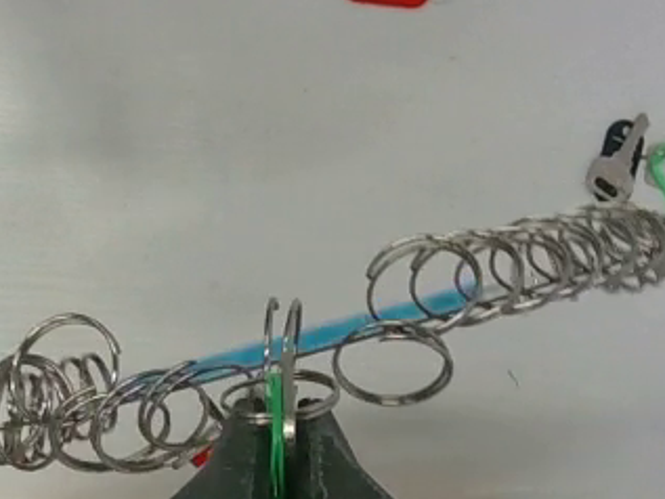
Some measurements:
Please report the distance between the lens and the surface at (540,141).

The depth is 17.3in.

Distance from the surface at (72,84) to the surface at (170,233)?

About 3.3in.

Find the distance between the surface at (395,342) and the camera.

The surface at (395,342) sits about 16.0in away.

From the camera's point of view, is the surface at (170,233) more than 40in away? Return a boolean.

false

